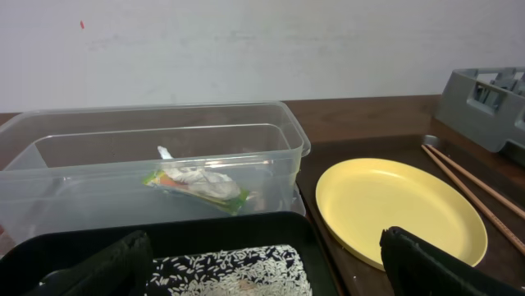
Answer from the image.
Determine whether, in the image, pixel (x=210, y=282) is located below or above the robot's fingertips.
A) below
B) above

A

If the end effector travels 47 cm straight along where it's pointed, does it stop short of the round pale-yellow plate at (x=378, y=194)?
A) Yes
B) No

B

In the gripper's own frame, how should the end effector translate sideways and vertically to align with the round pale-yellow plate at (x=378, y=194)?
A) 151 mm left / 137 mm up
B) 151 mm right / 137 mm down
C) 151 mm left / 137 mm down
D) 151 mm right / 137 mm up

B

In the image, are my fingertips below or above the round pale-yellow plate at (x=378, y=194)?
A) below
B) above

A

